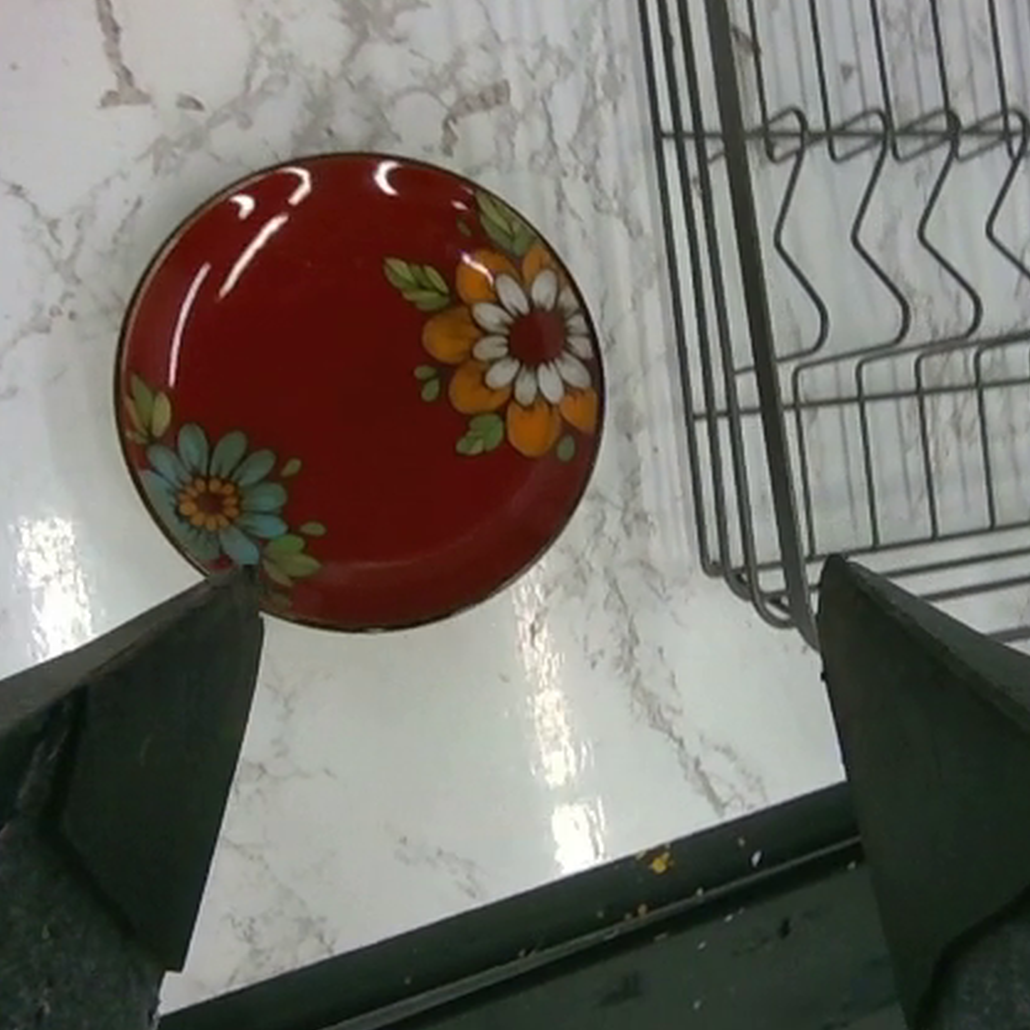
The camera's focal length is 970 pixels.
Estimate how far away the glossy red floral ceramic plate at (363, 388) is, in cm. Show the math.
True size ~ 15.9 cm
Edge pixels: (151, 266), (570, 517)
Size in the image = sqrt((570 - 151)**2 + (517 - 266)**2) = 488 px
Depth = focal length * true size / size in the image = 970 * 15.9 / 488 = 31.6 cm
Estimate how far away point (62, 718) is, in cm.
9.0
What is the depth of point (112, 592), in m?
0.32
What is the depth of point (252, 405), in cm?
31.9
